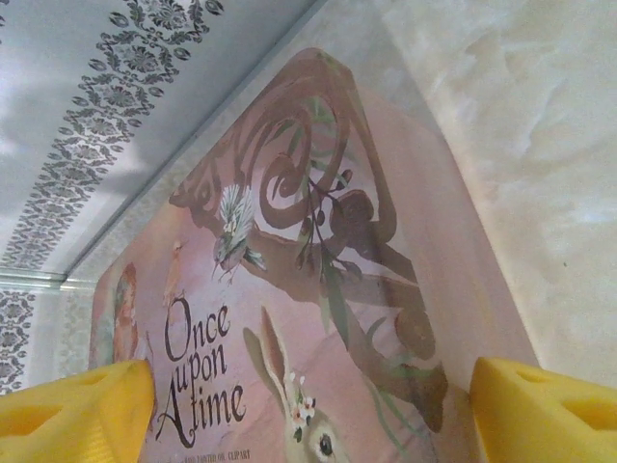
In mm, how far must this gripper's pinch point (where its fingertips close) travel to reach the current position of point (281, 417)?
20

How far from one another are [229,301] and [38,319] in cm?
89.6

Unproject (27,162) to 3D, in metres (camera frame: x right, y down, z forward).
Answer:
(-0.357, -0.093, 0.475)

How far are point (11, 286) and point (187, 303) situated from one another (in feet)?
2.85

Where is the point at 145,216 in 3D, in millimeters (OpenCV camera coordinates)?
(-202, -24, 467)

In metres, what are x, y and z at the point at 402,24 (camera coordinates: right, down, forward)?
(0.052, -0.118, 0.211)

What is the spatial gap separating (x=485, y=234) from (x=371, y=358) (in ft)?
0.31

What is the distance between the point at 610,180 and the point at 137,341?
211mm

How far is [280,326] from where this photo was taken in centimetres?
11.1

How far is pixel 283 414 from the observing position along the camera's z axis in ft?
0.34

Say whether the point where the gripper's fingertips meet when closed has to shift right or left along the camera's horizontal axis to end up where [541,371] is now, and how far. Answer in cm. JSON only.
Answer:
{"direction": "right", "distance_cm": 5.0}

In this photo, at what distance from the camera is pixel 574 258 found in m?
0.13

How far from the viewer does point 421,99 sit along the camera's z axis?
0.19 m

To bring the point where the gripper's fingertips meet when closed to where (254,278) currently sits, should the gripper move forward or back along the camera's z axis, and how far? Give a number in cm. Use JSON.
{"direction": "forward", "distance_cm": 3.0}

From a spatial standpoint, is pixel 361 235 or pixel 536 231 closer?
pixel 361 235

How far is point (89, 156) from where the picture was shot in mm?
476

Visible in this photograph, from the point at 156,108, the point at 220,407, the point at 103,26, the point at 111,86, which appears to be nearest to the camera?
the point at 220,407

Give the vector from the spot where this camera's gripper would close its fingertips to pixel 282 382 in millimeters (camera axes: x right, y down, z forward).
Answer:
(-8, 6, 13)

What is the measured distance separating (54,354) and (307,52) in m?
0.83

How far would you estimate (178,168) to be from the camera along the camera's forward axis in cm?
41.3

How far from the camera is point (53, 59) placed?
342 mm

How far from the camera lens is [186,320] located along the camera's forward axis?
6.06 inches

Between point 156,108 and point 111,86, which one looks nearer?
point 111,86

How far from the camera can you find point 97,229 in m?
0.66

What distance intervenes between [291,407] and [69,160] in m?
0.50

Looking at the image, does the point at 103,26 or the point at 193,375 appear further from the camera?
the point at 103,26

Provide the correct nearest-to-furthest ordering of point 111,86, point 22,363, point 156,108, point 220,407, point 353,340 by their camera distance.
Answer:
point 353,340, point 220,407, point 111,86, point 156,108, point 22,363
